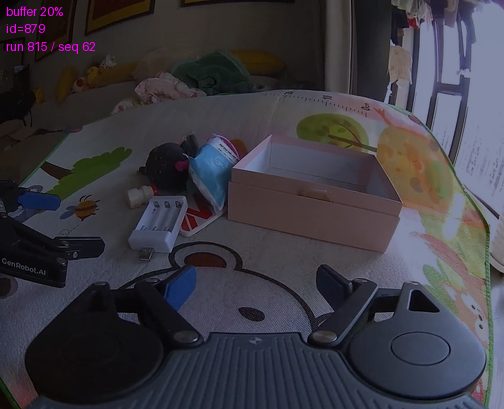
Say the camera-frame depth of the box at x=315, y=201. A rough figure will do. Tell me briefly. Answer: Approximately 25 centimetres.
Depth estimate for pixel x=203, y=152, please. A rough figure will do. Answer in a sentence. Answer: The depth is 28 centimetres.
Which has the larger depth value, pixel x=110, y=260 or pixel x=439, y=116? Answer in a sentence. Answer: It's pixel x=439, y=116.
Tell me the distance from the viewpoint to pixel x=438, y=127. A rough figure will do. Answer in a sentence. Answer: That's 216 centimetres.
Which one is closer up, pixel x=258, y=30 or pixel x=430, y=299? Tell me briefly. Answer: Pixel x=430, y=299.
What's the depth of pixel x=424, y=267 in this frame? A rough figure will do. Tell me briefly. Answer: Somewhere near 24 centimetres.
